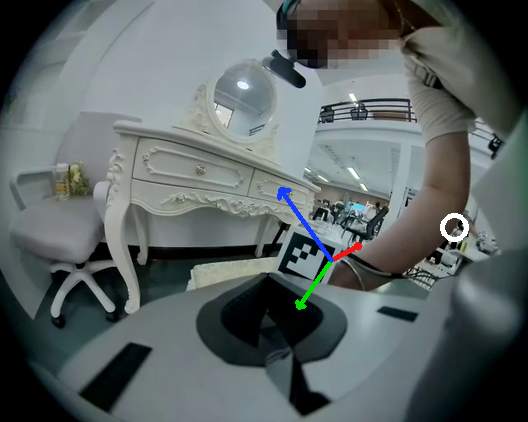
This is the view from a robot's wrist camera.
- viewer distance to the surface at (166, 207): 32 cm
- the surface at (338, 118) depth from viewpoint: 263 cm
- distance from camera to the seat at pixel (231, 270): 31 cm
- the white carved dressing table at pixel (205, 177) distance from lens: 37 cm
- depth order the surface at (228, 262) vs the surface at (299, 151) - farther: the surface at (299, 151)
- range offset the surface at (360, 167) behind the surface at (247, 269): 334 cm
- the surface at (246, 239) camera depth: 110 cm
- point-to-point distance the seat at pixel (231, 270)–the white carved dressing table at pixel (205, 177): 30 cm
